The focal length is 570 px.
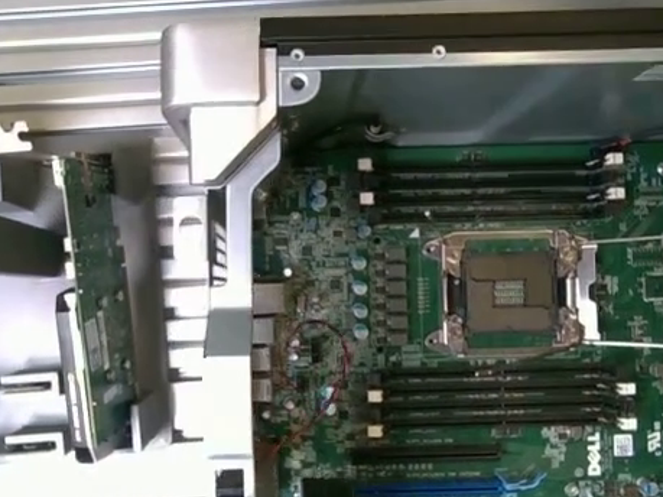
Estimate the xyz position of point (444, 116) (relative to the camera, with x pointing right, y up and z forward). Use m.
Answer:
(0.059, 0.070, 0.313)

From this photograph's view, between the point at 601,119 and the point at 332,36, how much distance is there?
0.18m

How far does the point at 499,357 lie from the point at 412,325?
0.184ft

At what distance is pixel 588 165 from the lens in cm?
36.2

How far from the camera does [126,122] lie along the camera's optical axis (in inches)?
14.31

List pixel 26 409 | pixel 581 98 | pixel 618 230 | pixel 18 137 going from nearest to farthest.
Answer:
1. pixel 18 137
2. pixel 581 98
3. pixel 26 409
4. pixel 618 230

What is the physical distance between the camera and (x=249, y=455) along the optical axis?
0.628 feet

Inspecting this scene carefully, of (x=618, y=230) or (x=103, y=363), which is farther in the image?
(x=618, y=230)

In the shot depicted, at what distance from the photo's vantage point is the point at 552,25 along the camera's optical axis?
21.0 centimetres

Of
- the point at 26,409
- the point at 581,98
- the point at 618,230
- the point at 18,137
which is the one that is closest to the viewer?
the point at 18,137

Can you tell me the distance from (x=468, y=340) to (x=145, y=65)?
27.0 cm

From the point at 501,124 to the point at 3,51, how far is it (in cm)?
31.7

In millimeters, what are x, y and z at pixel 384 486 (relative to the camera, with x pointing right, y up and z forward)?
(32, -142, 335)

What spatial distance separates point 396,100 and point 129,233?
0.19 meters

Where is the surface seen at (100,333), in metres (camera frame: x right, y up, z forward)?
(-0.123, -0.045, 0.291)

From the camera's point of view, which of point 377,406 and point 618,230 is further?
point 618,230

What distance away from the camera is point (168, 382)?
351mm

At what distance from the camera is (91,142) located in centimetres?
36.0

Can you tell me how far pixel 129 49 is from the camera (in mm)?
367

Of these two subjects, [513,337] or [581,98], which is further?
[513,337]

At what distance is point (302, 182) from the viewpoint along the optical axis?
1.159 ft

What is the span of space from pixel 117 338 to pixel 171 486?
10.6 centimetres

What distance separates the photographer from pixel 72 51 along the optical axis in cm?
36.4
